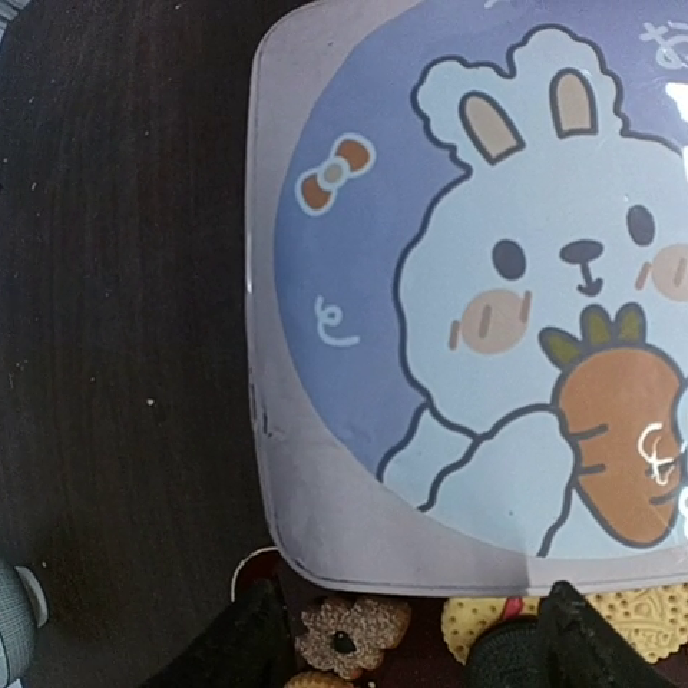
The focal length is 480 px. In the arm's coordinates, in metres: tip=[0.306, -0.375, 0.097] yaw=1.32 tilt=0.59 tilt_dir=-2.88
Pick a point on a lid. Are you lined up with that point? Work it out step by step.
Lid: pixel (551, 242)
Going straight down, the gripper lands at: (431, 582)
Offset right in the picture ≈ 0.029 m
Offset up in the picture ≈ 0.081 m
Picture right, in the arm's axes = (cos(yaw), sin(yaw)) = (cos(1.32), sin(1.32)) = (0.248, 0.969)
Picture up, in the arm's axes = (-sin(yaw), cos(yaw)) = (-0.969, 0.248)
Move = offset right × picture right + offset up × picture up = 0.029 × (0.248, 0.969) + 0.081 × (-0.969, 0.248) = (-0.071, 0.048) m
Target = tip + move = (0.306, -0.375) + (-0.071, 0.048) = (0.235, -0.327) m
Length of the move = √((-0.071)² + 0.048²) = 0.086 m
Lined up (within 0.02 m)? 0.086 ≥ 0.02, so no
